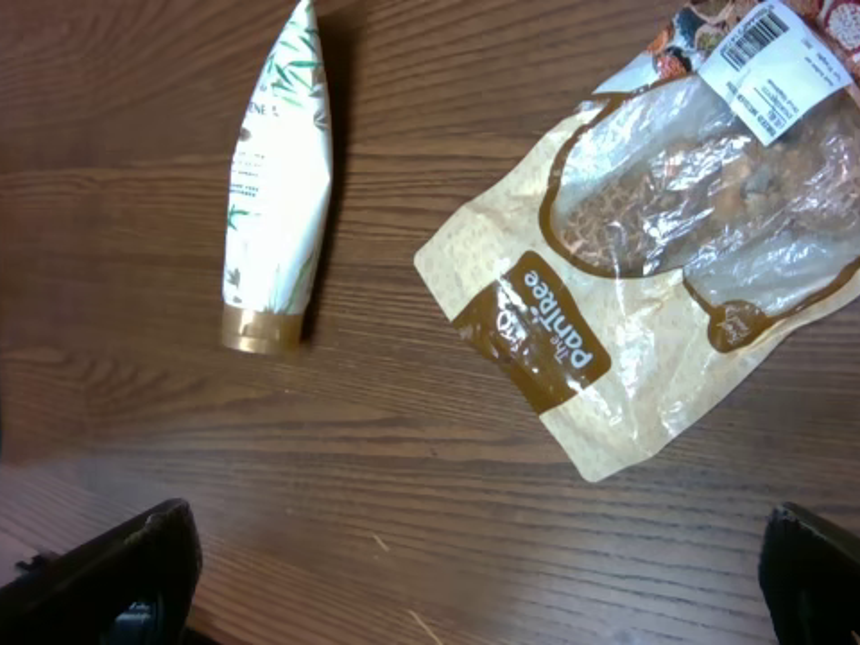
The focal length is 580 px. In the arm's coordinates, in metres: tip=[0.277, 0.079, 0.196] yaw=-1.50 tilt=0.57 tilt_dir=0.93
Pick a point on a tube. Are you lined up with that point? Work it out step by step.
Tube: pixel (280, 163)
Where the gripper would land: (658, 373)
Gap right in the image ≈ -0.214 m
Gap up in the image ≈ 0.107 m
Image right, in the arm's axes = (cos(yaw), sin(yaw)) = (cos(-1.50), sin(-1.50)) = (0.071, -0.997)
Image up, in the arm's axes = (-sin(yaw), cos(yaw)) = (0.997, 0.071)
Move = gap right · image right + gap up · image up = -0.214 · (0.071, -0.997) + 0.107 · (0.997, 0.071) = (0.091, 0.221) m
Target = tip + move = (0.277, 0.079) + (0.091, 0.221) = (0.368, 0.300) m
Length of the move = √(0.091² + 0.221²) = 0.239 m
Lined up (within 0.02 m)? 0.239 ≥ 0.02, so no
